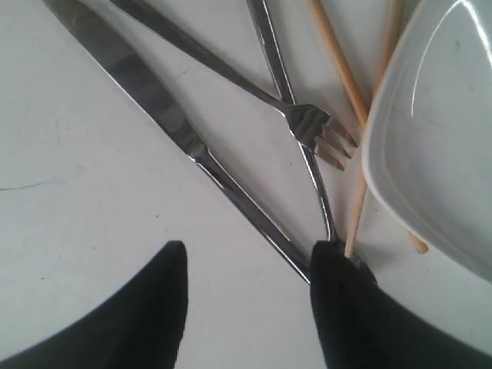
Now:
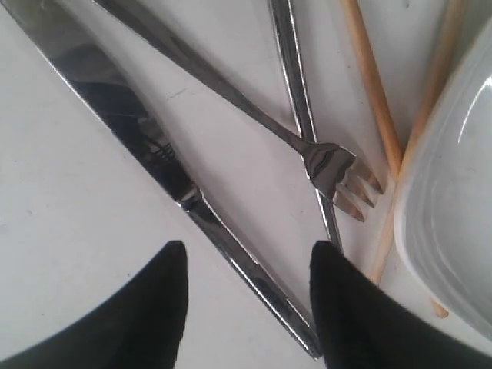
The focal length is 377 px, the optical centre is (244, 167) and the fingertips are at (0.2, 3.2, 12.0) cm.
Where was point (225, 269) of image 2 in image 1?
[232, 211]
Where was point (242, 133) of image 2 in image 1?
[236, 101]
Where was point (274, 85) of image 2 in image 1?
[257, 62]
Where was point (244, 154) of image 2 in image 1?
[239, 118]
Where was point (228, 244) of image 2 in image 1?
[234, 191]
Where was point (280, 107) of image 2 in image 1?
[264, 78]
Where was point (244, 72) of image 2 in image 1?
[233, 53]
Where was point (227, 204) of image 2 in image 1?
[229, 158]
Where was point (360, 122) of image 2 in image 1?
[330, 87]
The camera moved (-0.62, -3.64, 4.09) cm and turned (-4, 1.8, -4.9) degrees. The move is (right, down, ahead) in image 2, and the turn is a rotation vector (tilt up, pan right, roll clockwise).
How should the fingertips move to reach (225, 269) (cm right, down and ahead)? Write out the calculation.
Match in image 1: (232, 211)
Lens distortion: small
Corrected for the turn = (232, 211) rotated by (4, -1.8, 4.9) degrees = (218, 183)
Shift in y = 183 − 269 = -86 px
Pixels from centre = 183 − 167 = 16 px
Depth = (focal length × move down − pixels from centre × move ahead) / shift = (377 × (-3.64) − 16 × 4.09) / (-86) = (-1372.28 − 65.44) / (-86) = -1437.72 / (-86) = 16.7 cm
Right of the camera = (x − centre x) × depth / focal length = (225 − 244) × 16.7 / 377 = -0.8 cm
Down from the camera = (y − centre y) × depth / focal length = (269 − 167) × 16.7 / 377 = 4.5 cm
Offset = (right, down, depth) − fingertips = (-0.8, 4.5, 16.7) − (0.2, 3.2, 12.0) = (-1.0, 1.3, 4.7) cm
Is that point where the fingertips would close? no
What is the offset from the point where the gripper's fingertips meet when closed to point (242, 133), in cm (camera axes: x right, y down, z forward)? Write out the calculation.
Match in image 1: (236, 101)
Lens distortion: small
Corrected for the turn = (236, 101) rotated by (4, -1.8, 4.9) degrees = (231, 72)
Shift in y = 72 − 133 = -61 px
Pixels from centre = 72 − 167 = -95 px
Depth = (focal length × move down − pixels from centre × move ahead) / shift = (377 × (-3.64) − (-95) × 4.09) / (-61) = (-1372.28 − (-388.55)) / (-61) = -983.73 / (-61) = 16.1 cm
Right of the camera = (x − centre x) × depth / focal length = (242 − 244) × 16.1 / 377 = -0.1 cm
Down from the camera = (y − centre y) × depth / focal length = (133 − 167) × 16.1 / 377 = -1.5 cm
Offset = (right, down, depth) − fingertips = (-0.1, -1.5, 16.1) − (0.2, 3.2, 12.0) = (-0.3, -4.7, 4.1) cm
Is that point where the fingertips would close? no
